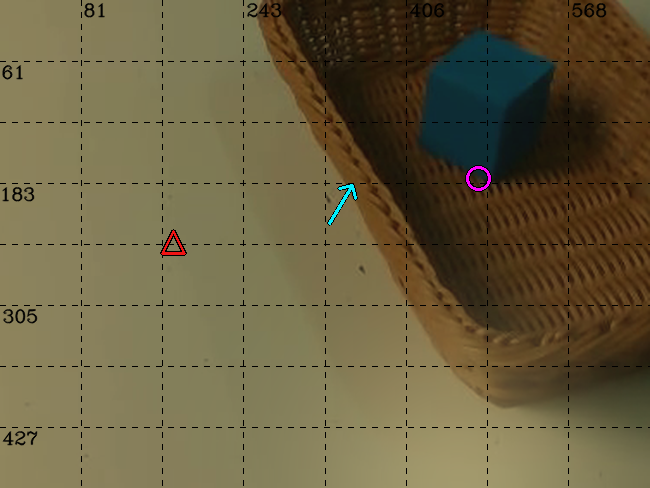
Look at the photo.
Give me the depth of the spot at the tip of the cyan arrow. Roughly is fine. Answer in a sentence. The spot at the tip of the cyan arrow has a depth from the camera of 51 cm.
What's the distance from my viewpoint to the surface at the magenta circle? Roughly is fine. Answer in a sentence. Seen from the camera, the surface at the magenta circle lies at a depth of 59 cm.
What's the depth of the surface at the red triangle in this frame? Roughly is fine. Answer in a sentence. The distance from the camera to the surface at the red triangle comes out to 56 cm.
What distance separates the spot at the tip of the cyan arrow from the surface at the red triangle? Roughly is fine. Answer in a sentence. The 3D distance between the spot at the tip of the cyan arrow and the surface at the red triangle comes to 11 cm.
